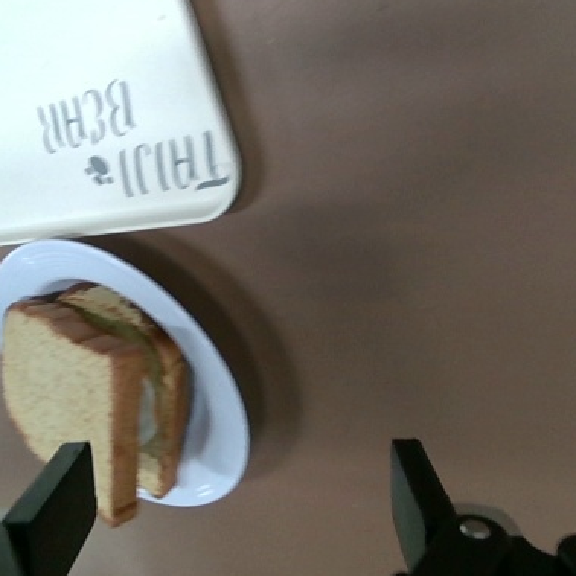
how far do the fingers have to go forward to get to the pale round plate at x=40, y=268

about 0.229m

What distance along the pointing axis separates the jaws from the slice at x=70, y=375?

about 0.190m

Shift the hand to face the pale round plate at x=40, y=268: how much over and up or down?

0.147m left, 0.015m up

